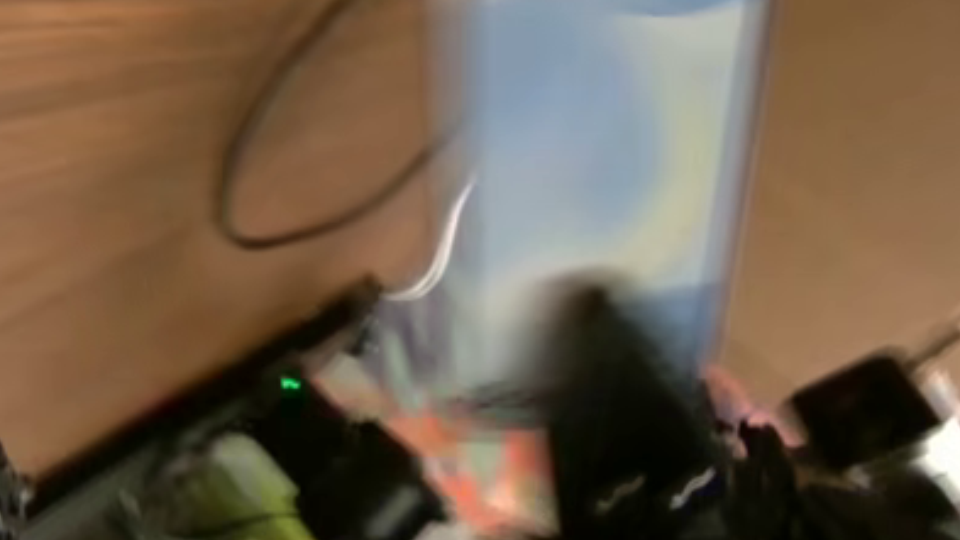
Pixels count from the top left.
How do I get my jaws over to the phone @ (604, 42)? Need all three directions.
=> It needs 5.9 cm right, 1.7 cm up and 13.3 cm forward.
